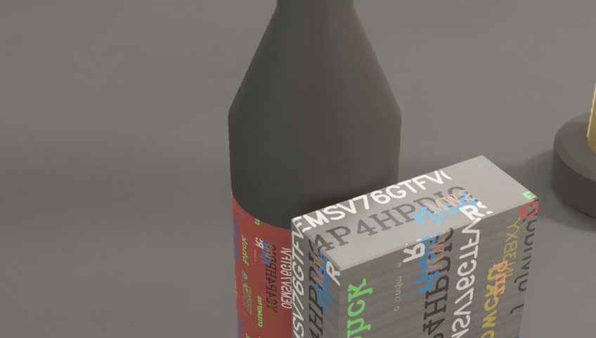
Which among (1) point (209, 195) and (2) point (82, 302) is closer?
(2) point (82, 302)

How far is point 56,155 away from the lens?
0.791 m

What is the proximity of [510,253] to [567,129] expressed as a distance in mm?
316

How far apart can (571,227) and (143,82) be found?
367 millimetres

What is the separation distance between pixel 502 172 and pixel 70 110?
0.467m

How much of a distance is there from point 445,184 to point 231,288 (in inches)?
9.46

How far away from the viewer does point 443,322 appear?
0.458 meters

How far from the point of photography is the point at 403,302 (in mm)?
438

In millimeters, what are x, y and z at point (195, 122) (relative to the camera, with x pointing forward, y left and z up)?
(830, 79, 35)

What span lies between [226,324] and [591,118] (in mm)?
287

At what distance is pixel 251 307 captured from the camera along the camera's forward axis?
0.502 meters

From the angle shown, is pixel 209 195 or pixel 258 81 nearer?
pixel 258 81

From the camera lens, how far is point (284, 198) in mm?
454

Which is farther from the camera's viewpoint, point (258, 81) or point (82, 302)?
point (82, 302)

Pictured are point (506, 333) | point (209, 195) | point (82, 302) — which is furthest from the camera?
point (209, 195)

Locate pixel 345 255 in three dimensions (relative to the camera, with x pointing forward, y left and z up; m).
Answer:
(0.417, -0.018, -0.034)

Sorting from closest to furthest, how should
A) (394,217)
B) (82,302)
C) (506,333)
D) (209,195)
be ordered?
1. (394,217)
2. (506,333)
3. (82,302)
4. (209,195)

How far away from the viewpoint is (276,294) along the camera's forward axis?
48.5cm

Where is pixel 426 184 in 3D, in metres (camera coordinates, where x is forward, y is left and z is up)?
(0.458, -0.055, -0.006)

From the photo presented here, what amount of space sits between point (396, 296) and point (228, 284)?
0.815ft

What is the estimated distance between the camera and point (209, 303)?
0.653 metres

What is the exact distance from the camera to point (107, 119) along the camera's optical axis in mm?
835

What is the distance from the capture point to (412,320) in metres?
0.447
